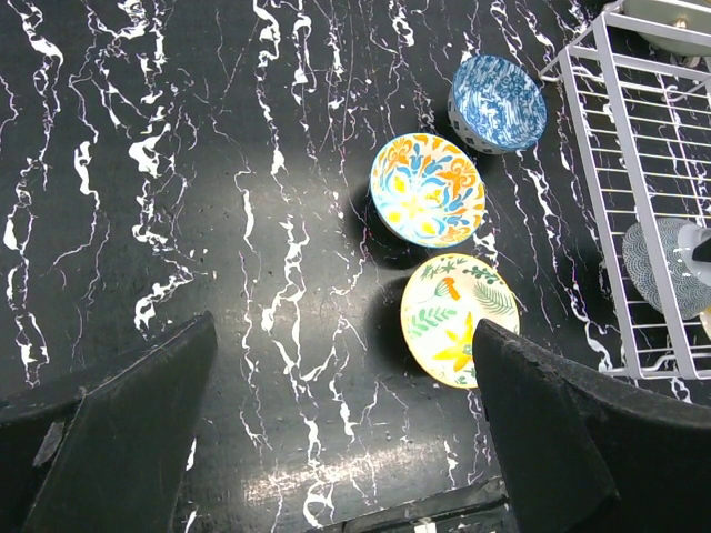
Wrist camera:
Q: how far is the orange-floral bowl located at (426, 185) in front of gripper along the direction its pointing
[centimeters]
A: 29cm
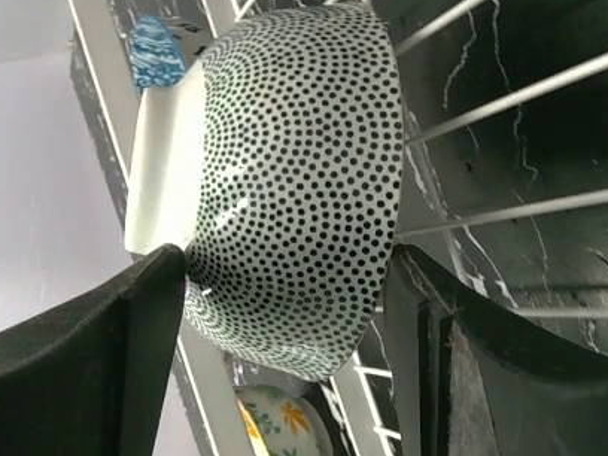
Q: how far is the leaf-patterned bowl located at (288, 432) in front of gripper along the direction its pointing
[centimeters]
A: 4cm
